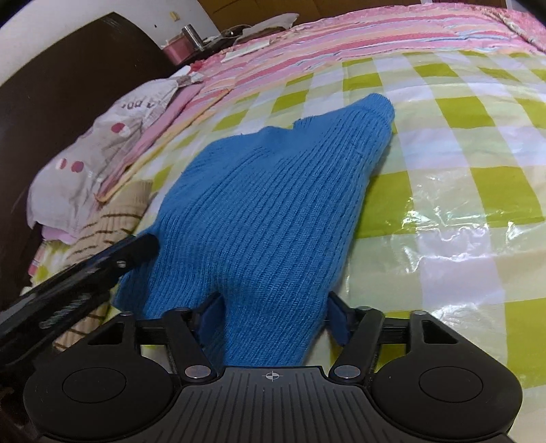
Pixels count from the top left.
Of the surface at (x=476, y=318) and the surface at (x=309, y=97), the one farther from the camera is the surface at (x=309, y=97).
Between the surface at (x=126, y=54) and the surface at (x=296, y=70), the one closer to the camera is the surface at (x=296, y=70).
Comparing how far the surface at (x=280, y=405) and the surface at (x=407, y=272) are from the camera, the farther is the surface at (x=407, y=272).
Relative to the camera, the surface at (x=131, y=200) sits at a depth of 333 millimeters.
